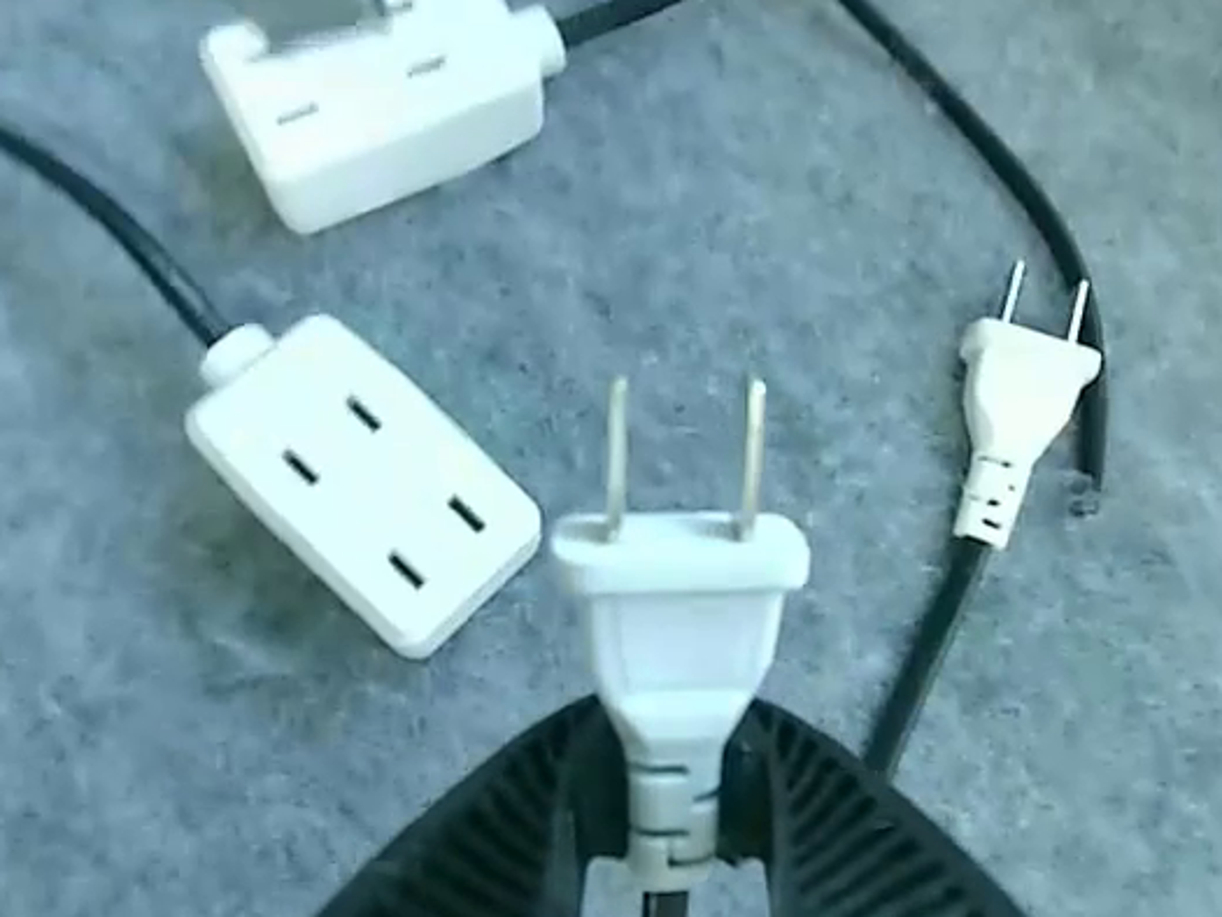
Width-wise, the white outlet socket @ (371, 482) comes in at 30 mm.
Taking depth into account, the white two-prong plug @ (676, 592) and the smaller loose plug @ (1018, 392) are 102 mm apart.
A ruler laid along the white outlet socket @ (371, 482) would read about 57 mm.
